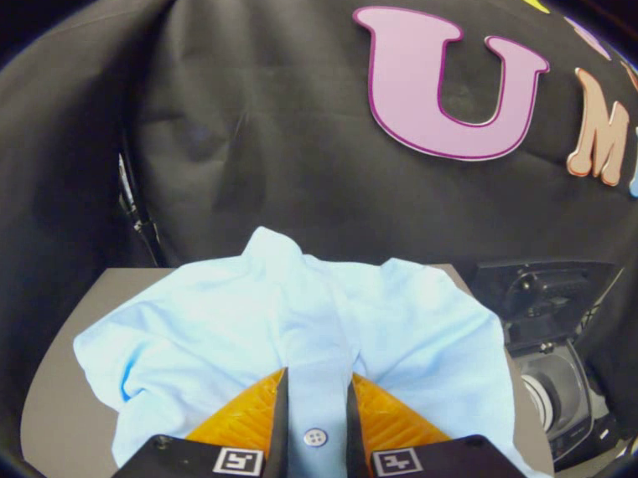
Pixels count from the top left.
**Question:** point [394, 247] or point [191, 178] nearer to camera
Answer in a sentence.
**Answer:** From the camera's viewpoint, the closer of point [394, 247] and point [191, 178] is point [191, 178].

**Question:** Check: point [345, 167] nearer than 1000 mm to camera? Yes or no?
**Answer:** yes

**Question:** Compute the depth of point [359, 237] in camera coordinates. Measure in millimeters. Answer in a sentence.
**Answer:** The picture puts point [359, 237] at a depth of 504 mm.

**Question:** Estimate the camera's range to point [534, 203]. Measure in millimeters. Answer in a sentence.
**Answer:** The camera is separated from point [534, 203] by 425 mm.

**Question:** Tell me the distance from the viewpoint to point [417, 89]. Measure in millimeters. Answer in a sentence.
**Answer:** The estimated depth of point [417, 89] from the camera is 332 mm.

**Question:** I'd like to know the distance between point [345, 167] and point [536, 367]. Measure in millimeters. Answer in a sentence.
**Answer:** The real-world distance between point [345, 167] and point [536, 367] is approximately 572 mm.

